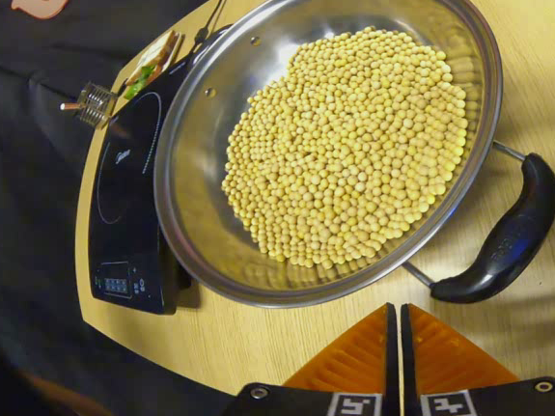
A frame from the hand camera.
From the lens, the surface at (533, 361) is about 11.2 cm away.
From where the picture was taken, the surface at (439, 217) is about 10.4 cm away.
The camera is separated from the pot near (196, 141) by 27.3 cm.
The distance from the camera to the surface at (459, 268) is 15.5 cm.
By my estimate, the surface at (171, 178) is 24.9 cm from the camera.
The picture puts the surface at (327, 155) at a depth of 21.4 cm.
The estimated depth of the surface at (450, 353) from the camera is 8.6 cm.
